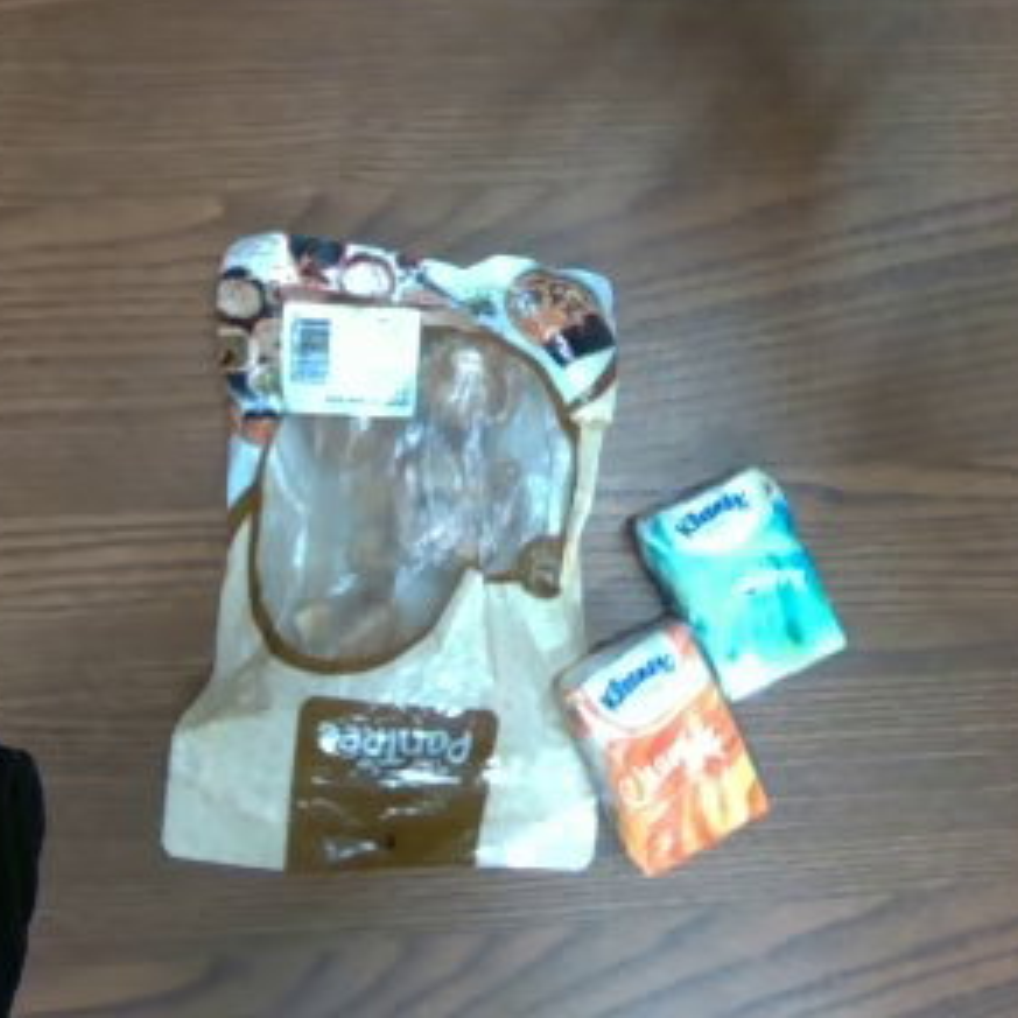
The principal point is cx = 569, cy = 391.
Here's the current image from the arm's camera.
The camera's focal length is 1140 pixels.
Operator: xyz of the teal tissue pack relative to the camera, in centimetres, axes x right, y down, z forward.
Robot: 5.5, 5.6, 41.3
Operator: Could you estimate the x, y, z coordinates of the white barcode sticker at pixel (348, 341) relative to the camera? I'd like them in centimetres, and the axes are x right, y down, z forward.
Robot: -8.0, -1.8, 41.0
